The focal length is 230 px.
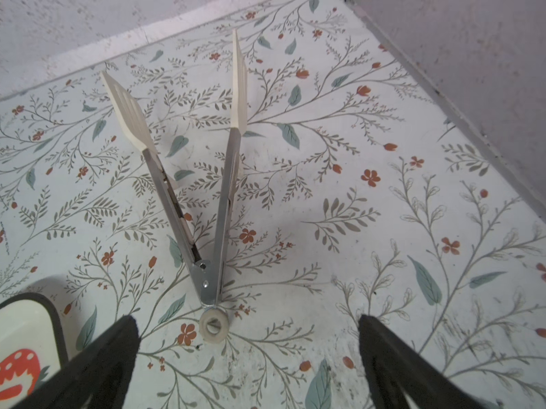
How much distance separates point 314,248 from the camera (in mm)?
206

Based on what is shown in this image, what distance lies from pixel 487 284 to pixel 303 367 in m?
0.150

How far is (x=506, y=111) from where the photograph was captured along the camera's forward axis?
0.869 feet

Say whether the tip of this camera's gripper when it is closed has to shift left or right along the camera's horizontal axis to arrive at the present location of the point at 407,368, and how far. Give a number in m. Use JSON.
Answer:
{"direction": "right", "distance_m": 0.050}

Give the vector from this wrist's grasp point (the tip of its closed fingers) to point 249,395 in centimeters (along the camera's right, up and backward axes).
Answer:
(-0.7, -8.1, -7.2)

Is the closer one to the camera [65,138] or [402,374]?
[402,374]

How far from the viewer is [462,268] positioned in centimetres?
19.6

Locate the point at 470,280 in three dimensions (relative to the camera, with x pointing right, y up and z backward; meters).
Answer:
(0.149, -0.054, -0.193)

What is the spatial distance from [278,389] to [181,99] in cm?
30.3

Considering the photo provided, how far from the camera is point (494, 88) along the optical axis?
0.268 m

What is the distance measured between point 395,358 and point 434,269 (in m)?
0.146

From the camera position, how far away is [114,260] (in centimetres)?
20.7

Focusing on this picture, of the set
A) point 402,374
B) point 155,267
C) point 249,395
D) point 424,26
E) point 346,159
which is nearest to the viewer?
point 402,374

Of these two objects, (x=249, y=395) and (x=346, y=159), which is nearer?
(x=249, y=395)

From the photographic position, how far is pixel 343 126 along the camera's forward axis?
25.3cm

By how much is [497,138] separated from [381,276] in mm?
220

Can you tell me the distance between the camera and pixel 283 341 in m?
0.180

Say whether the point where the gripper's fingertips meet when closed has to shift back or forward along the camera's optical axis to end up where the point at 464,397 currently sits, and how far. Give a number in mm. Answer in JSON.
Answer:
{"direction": "back", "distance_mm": 29}

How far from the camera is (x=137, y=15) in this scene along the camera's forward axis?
0.335 meters

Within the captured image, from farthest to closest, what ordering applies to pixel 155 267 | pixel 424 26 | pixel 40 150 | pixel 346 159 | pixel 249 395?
pixel 424 26
pixel 40 150
pixel 346 159
pixel 155 267
pixel 249 395

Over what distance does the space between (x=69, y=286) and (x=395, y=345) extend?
0.861ft

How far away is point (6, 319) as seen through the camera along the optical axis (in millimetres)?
177

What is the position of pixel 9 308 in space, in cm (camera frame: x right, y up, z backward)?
(-22.8, -8.5, -17.7)

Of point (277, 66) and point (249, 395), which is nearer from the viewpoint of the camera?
point (249, 395)

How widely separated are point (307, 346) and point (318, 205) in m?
0.110

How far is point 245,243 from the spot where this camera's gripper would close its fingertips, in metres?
0.117

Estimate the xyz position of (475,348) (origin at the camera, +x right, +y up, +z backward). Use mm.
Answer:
(138, -93, -176)
